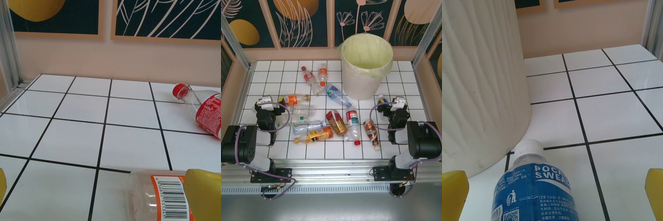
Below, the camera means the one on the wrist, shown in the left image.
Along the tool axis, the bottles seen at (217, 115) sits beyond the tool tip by 7 inches.
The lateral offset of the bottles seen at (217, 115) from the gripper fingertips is 7 inches right.
